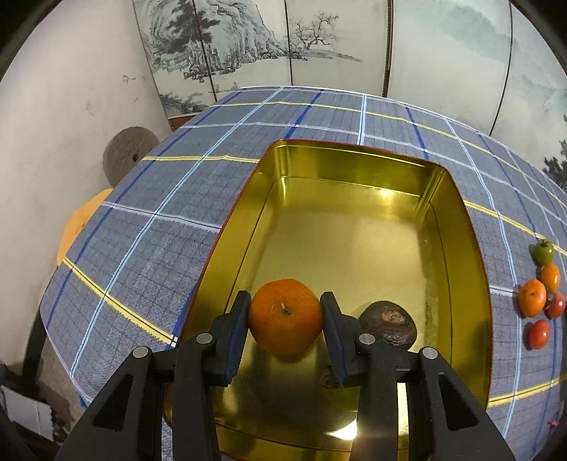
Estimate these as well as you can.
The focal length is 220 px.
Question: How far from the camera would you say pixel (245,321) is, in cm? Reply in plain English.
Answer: The camera is separated from pixel (245,321) by 10.2 centimetres.

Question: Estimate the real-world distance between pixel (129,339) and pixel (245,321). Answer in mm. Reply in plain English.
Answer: The distance from pixel (129,339) to pixel (245,321) is 126 millimetres.

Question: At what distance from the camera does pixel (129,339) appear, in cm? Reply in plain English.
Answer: Measured from the camera, pixel (129,339) is 13.7 centimetres away.

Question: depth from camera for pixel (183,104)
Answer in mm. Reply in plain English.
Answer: Looking through the camera, pixel (183,104) is about 1165 millimetres away.

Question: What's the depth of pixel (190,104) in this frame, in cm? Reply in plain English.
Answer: Pixel (190,104) sits 115.7 centimetres from the camera.

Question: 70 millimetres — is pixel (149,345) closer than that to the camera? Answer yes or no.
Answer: no

